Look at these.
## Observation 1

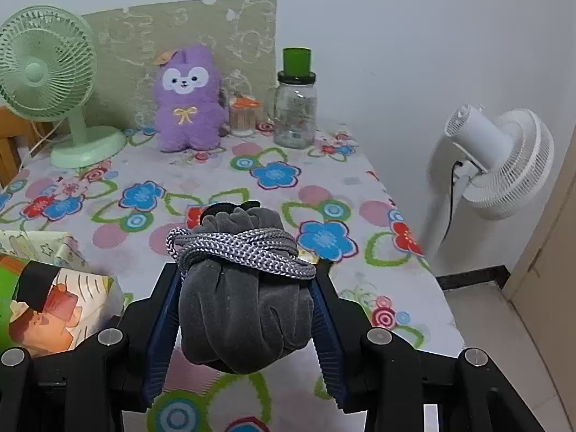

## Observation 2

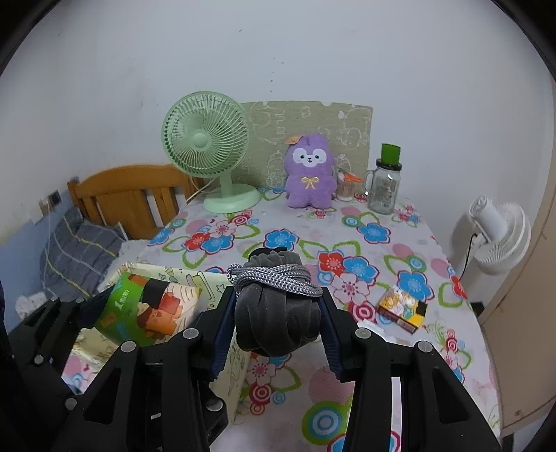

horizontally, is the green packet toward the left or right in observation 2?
left
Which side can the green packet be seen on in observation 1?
left
